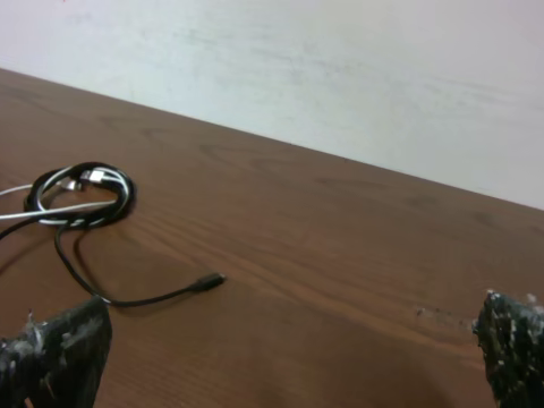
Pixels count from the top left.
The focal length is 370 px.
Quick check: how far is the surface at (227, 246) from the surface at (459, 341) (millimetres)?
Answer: 238
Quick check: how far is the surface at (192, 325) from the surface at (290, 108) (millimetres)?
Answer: 426
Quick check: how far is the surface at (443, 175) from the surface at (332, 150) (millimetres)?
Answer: 185
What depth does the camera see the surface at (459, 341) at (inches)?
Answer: 12.4
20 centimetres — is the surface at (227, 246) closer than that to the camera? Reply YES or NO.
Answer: NO
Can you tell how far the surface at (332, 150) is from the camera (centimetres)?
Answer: 63.0
